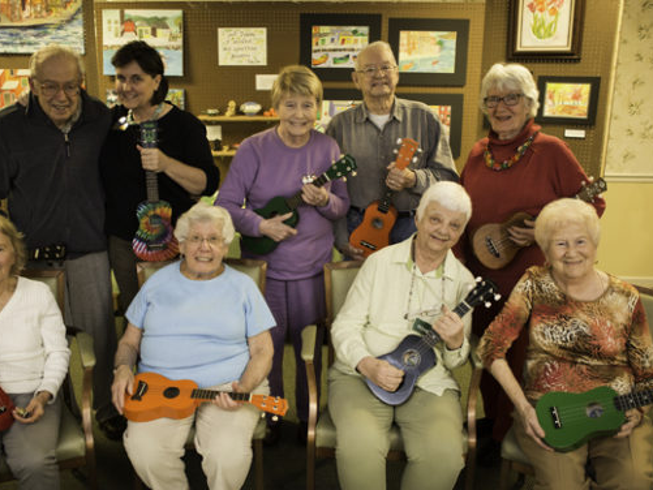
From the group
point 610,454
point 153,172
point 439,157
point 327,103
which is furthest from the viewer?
point 327,103

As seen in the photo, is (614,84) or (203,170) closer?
(203,170)

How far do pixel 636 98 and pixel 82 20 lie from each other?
15.4 ft

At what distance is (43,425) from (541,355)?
5.64 ft

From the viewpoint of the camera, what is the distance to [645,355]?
1834mm

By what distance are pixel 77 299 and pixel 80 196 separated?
47 centimetres

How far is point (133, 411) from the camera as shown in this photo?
1821mm

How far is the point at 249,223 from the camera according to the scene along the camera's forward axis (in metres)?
2.31

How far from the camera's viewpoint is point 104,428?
257 centimetres

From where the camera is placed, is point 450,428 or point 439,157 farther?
point 439,157

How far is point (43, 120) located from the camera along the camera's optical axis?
220 cm

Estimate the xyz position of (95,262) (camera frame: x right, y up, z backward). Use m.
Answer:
(-1.03, -0.08, -2.37)

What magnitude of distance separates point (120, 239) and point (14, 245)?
18.9 inches

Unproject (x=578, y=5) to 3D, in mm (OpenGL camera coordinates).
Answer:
(1946, 1856, -4341)

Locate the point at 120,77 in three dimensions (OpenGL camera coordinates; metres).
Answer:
(-0.84, 0.69, -2.19)

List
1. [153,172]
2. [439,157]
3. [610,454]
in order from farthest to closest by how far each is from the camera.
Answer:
[439,157] > [153,172] > [610,454]

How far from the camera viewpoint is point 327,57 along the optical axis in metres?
4.43

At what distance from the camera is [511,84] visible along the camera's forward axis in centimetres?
225

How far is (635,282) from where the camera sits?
5.25 metres

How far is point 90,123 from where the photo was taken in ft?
7.52

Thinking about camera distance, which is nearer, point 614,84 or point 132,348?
point 132,348

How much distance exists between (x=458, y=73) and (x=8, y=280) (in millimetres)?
3690

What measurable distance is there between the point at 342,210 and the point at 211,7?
278 centimetres
